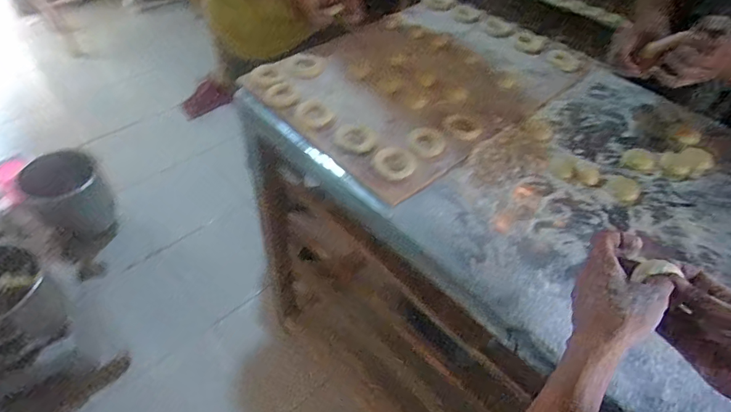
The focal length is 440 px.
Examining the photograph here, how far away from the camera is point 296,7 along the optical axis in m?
1.047

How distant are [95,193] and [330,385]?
4.078ft

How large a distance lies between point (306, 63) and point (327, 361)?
80.7 centimetres

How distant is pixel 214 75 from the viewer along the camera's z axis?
1848mm

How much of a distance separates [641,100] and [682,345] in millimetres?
666

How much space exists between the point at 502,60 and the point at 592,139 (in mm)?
290

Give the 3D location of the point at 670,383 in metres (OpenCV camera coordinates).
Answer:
(0.332, 0.193, 0.476)

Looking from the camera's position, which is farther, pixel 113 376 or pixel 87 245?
pixel 87 245

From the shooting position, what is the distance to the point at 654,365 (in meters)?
0.490

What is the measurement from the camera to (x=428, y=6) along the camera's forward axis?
1.113m

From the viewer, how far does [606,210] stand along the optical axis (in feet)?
2.177

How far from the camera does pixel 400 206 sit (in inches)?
25.23

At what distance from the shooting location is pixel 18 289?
1.230 meters

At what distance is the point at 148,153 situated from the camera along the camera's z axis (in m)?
1.754

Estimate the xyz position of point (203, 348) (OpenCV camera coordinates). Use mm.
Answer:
(-494, 436, 1338)

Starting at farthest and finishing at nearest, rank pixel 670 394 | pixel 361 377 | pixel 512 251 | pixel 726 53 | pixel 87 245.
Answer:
pixel 87 245 → pixel 361 377 → pixel 726 53 → pixel 512 251 → pixel 670 394

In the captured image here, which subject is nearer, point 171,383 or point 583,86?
point 583,86

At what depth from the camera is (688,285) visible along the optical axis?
41.6 centimetres

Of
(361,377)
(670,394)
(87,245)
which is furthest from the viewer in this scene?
(87,245)

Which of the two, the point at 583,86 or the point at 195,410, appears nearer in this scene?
the point at 583,86

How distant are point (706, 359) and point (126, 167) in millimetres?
1883

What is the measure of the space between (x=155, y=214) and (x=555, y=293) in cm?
170.2

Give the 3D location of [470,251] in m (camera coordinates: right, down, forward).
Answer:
(0.140, 0.060, 0.584)
